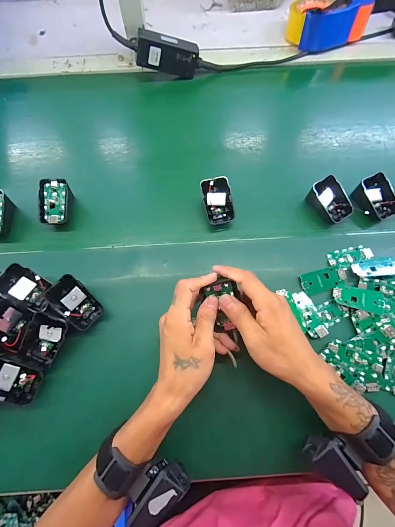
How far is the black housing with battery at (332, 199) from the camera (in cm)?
40.2
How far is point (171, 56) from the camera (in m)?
0.481
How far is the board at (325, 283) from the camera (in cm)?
36.8
